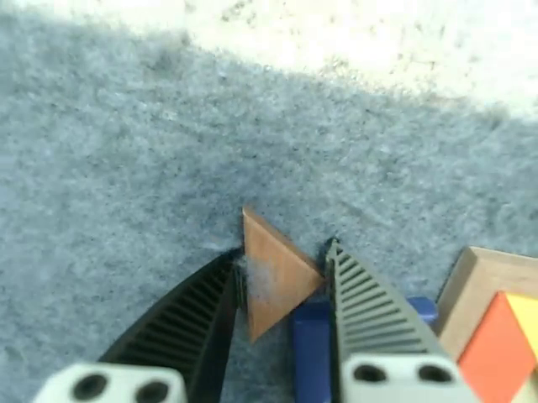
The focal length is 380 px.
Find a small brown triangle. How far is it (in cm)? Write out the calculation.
Location: (273, 272)
Opposite edges: (246, 274), (317, 270)
Size in pixels = √((317 - 246)² + (274 - 270)²) = 71 px
True size ≈ 2.1 cm
Distance = focal length · true size / size in pixels = 380 · 2.1 / 71 = 11.2 cm
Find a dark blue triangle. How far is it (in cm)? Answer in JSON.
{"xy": [315, 348], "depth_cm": 12.3}
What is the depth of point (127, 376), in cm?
7.3
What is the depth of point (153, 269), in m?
0.119
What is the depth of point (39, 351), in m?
0.135
